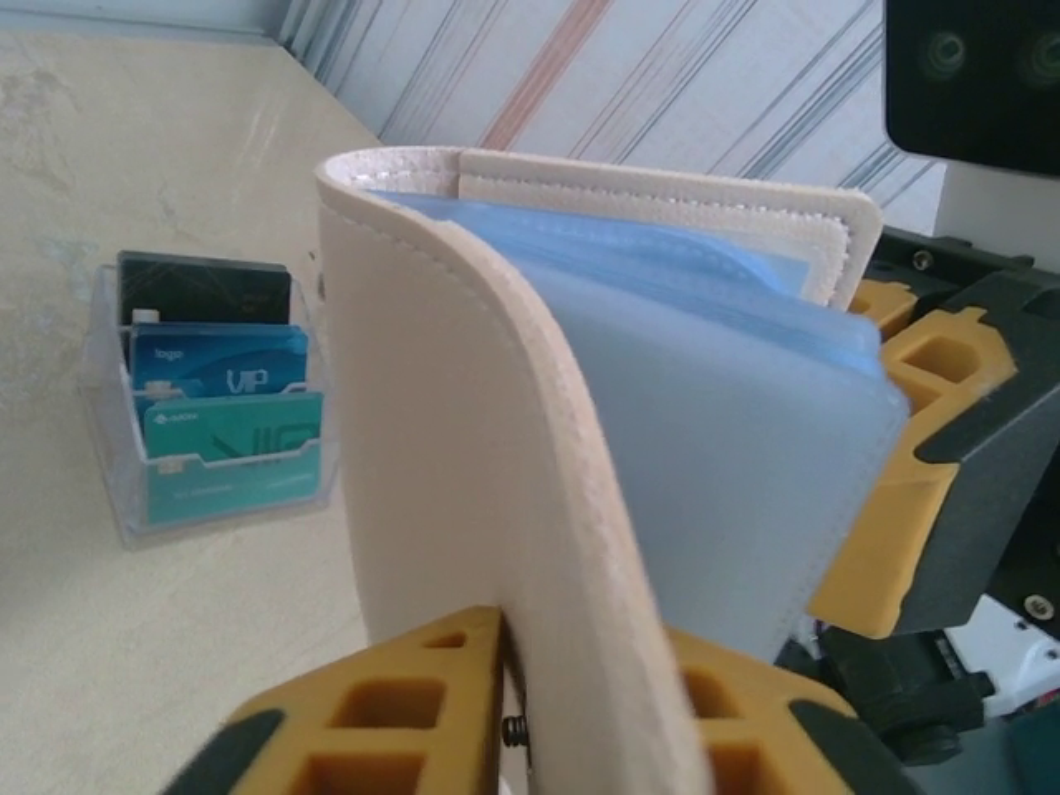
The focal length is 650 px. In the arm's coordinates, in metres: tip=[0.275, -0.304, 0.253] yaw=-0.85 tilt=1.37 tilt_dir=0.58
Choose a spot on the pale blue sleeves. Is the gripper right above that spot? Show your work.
Pale blue sleeves: pixel (729, 414)
Going straight down, the gripper lands: below the image
Gap right in the image ≈ 0.009 m
Gap up in the image ≈ 0.020 m
Image right, in the arm's axes = (cos(yaw), sin(yaw)) = (cos(-0.85), sin(-0.85)) = (0.660, -0.751)
Image up, in the arm's axes = (-sin(yaw), cos(yaw)) = (0.751, 0.660)
Move = gap right × image right + gap up × image up = 0.009 × (0.660, -0.751) + 0.020 × (0.751, 0.660) = (0.021, 0.006) m
Goal = tip + move = (0.275, -0.304) + (0.021, 0.006) = (0.296, -0.298) m
Distance to move = √(0.021² + 0.006²) = 0.022 m
Lined up (within 0.02 m)? 0.022 ≥ 0.02, so no
